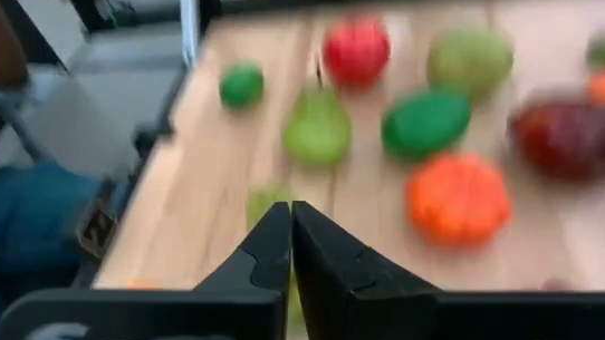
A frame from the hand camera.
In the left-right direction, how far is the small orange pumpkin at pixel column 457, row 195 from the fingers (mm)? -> Right: 141mm.
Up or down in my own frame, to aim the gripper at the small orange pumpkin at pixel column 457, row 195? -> Down.
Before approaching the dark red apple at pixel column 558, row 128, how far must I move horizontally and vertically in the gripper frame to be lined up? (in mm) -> Right: 231mm / down: 25mm.
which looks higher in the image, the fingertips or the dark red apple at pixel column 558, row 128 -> The dark red apple at pixel column 558, row 128.
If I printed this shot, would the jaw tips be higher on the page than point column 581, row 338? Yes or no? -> Yes.
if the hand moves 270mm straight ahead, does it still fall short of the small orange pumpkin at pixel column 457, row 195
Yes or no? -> No.
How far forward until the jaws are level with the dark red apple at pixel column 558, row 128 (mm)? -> 176mm.
